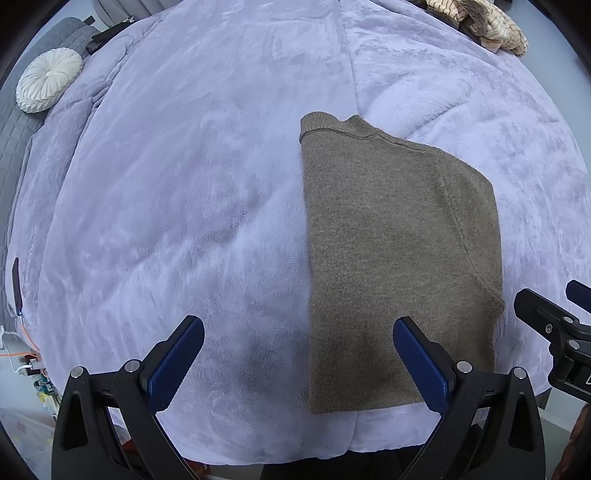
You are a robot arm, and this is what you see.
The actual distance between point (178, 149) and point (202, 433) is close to 38.2 cm.
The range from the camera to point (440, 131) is 24.9 cm.
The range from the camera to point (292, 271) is 23.2 cm.
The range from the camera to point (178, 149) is 26.1 cm.
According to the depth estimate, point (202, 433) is 20.4 cm from the camera.
